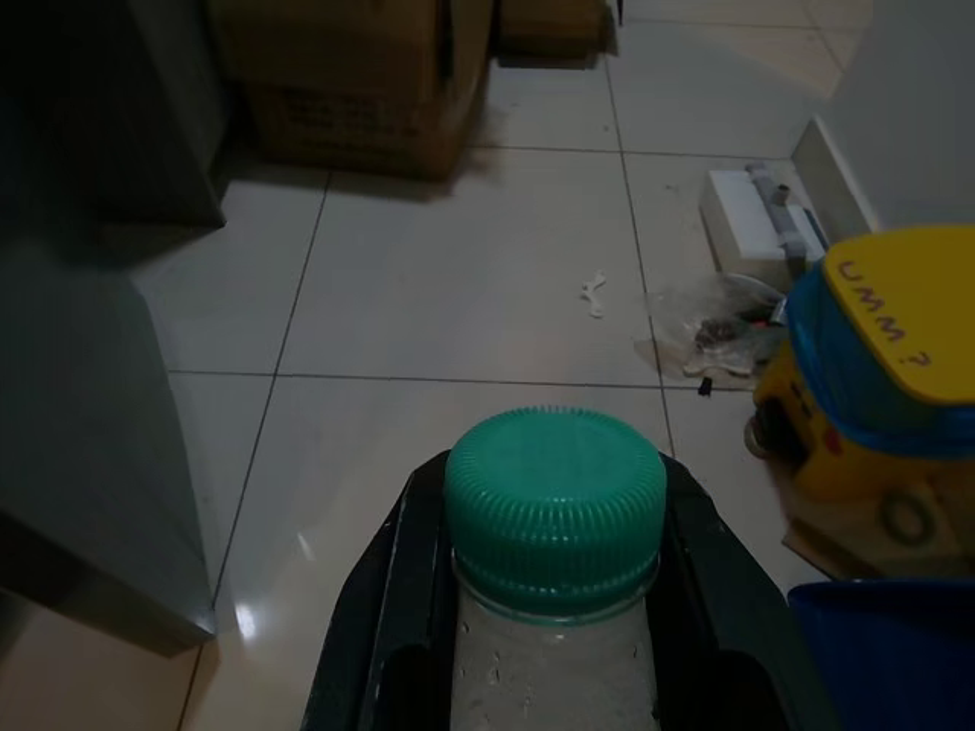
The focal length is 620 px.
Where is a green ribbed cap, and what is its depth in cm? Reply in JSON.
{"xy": [556, 491], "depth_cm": 6.7}
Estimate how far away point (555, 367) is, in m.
0.931
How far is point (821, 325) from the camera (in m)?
0.710
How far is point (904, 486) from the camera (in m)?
0.828
